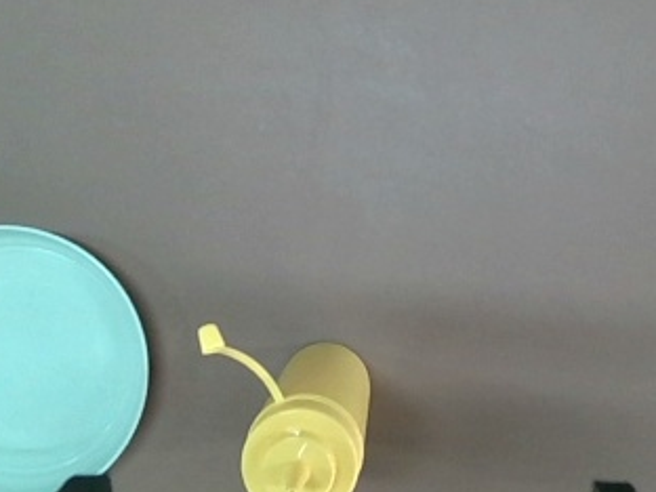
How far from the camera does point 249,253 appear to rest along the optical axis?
59.2 cm

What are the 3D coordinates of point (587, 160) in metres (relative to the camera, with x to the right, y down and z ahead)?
(0.184, -0.060, 0.558)

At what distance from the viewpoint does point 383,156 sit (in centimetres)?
57.5

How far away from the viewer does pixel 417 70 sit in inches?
22.30

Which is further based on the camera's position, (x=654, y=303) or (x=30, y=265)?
(x=30, y=265)

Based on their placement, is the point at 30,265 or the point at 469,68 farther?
the point at 30,265

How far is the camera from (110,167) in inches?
23.55

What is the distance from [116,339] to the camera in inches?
23.54

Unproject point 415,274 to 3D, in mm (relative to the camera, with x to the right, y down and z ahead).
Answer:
(63, 20, 579)

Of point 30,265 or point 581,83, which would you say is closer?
point 581,83

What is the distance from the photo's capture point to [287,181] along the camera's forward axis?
584 millimetres

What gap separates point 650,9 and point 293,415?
0.37 m

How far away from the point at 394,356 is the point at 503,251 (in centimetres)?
10.8

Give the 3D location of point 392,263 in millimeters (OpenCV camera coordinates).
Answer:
(47, 12, 580)

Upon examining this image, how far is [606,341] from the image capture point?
567 millimetres

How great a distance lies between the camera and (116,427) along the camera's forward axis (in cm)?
59.8

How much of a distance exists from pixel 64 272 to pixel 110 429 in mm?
117

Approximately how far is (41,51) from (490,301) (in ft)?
1.21

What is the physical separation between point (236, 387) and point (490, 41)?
307mm

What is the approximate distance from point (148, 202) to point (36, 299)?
0.10 metres

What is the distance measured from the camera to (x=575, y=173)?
56.0cm
